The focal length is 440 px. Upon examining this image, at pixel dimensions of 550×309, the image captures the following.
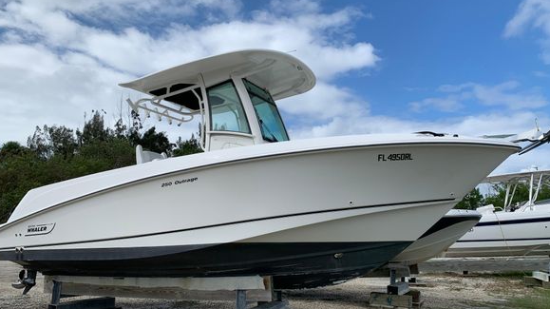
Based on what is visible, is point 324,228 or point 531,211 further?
point 531,211

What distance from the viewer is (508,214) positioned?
10.4 metres

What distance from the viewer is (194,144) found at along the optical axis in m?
30.1

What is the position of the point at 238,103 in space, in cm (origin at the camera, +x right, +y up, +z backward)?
(-38, 54, -460)

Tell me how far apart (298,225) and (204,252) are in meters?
0.85

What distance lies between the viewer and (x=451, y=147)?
350 centimetres

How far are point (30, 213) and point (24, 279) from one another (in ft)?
3.85

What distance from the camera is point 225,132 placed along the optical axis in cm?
450

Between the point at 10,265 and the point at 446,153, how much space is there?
13.9 m

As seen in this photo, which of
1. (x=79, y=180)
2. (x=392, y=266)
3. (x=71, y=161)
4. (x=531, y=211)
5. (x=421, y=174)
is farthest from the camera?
(x=71, y=161)

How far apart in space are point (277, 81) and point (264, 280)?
2398mm

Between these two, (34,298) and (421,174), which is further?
(34,298)

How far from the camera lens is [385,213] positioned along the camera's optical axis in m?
3.59

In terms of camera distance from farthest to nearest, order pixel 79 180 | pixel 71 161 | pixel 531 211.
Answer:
pixel 71 161
pixel 531 211
pixel 79 180

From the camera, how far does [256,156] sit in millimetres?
3561

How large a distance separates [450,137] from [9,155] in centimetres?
4036

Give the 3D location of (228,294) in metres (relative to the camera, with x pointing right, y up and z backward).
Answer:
(-0.44, -1.33, -4.17)

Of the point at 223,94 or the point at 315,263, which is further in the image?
the point at 223,94

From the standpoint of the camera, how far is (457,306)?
6.48 m

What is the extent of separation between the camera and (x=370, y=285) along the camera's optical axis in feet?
30.6

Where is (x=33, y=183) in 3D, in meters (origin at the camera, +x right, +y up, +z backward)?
(-13.25, -1.56, -24.13)

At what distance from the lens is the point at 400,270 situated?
6.72 meters

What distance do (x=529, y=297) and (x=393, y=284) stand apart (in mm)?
2613
